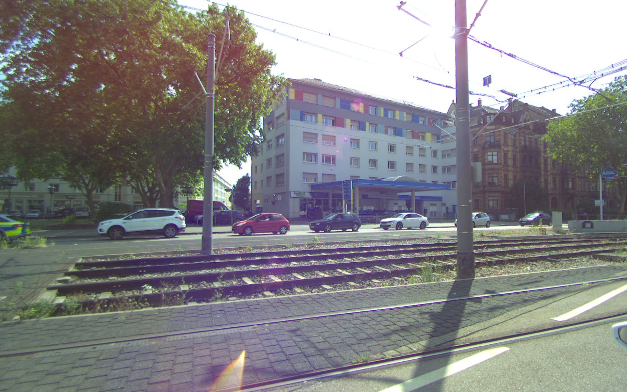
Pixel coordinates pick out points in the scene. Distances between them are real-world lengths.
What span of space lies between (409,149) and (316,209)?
2194 centimetres

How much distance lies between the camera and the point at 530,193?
4796 cm

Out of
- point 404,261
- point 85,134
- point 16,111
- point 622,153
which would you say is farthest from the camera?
point 622,153

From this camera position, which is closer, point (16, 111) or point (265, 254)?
point (265, 254)

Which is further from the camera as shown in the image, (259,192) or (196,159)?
(259,192)

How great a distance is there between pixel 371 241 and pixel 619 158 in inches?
1919

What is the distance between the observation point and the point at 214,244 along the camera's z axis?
1232 centimetres

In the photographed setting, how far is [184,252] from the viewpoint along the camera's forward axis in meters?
11.0

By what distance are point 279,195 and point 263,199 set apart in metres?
8.95

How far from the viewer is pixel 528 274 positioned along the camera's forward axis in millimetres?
7060

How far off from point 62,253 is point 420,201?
182 ft

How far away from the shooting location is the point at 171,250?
11034 millimetres

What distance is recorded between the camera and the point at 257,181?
58456 millimetres

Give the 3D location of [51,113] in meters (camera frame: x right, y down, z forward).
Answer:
(-17.84, -5.49, 21.68)

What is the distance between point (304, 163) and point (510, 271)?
39.7 meters

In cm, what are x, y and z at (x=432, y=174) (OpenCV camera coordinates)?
(2154, -430, 5944)

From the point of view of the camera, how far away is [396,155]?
180ft

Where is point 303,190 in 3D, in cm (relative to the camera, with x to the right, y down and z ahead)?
(-175, -109, 4565)

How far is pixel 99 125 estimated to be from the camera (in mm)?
27604

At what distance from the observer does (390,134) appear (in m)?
54.4

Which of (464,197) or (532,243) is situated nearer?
(464,197)

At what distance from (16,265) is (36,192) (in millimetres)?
73913

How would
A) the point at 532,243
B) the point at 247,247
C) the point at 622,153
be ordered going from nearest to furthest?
the point at 247,247 < the point at 532,243 < the point at 622,153
